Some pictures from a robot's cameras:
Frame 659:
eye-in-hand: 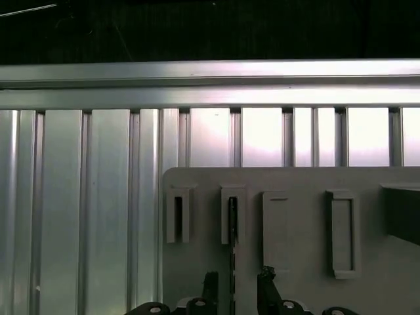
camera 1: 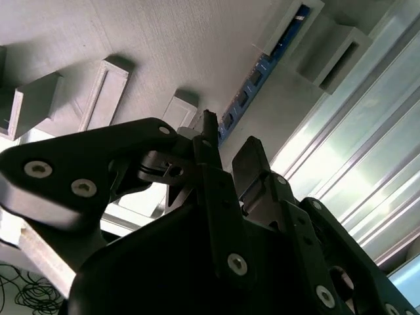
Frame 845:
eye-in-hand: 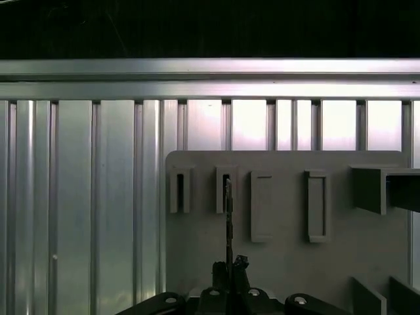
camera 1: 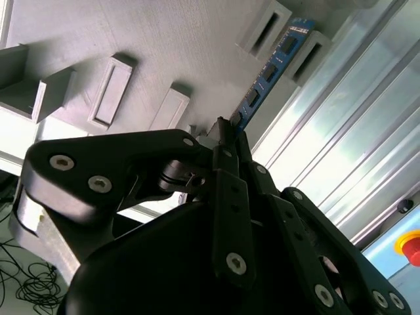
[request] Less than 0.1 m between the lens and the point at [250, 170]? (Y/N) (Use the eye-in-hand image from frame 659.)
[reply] N
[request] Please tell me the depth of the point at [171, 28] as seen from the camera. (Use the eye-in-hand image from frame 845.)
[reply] Approximately 0.987 m
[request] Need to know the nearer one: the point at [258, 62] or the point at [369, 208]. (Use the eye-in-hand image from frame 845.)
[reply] The point at [369, 208]
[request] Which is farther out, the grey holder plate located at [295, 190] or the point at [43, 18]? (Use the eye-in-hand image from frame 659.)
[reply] The point at [43, 18]
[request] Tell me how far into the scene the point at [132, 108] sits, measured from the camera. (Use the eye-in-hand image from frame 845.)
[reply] Approximately 0.232 m
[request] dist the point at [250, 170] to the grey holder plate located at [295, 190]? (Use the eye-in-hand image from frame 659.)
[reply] Approximately 0.035 m
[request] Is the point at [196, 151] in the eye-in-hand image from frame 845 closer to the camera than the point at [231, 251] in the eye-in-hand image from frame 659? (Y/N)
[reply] N
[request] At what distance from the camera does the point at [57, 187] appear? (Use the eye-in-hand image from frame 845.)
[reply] Approximately 0.234 m
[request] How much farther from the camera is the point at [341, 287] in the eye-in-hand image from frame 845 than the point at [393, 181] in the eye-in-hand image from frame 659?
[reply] 0.035 m
